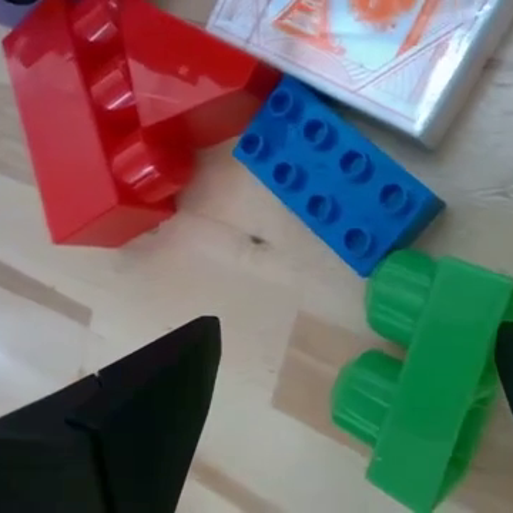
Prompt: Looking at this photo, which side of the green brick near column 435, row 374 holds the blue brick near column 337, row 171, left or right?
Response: left

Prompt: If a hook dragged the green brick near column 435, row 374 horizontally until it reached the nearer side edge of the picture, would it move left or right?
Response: right

